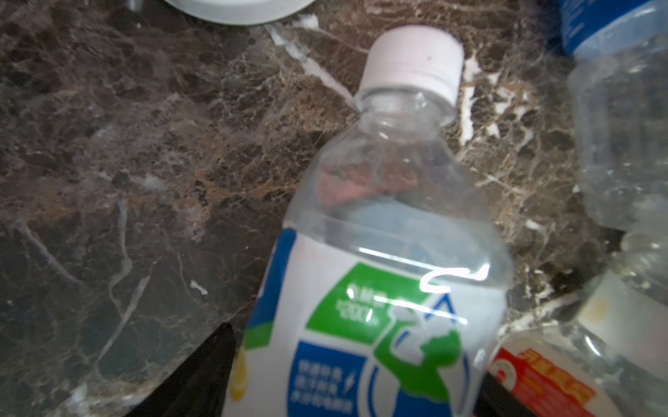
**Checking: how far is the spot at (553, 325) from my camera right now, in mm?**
Approximately 118 mm.

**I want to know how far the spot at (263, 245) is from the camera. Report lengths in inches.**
Approximately 4.3 in.

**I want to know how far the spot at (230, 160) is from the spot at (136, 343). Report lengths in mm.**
Approximately 91 mm.

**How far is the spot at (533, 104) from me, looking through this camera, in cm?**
Approximately 11.4 cm.

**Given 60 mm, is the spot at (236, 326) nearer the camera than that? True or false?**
False.

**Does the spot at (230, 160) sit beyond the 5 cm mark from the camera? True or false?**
True.

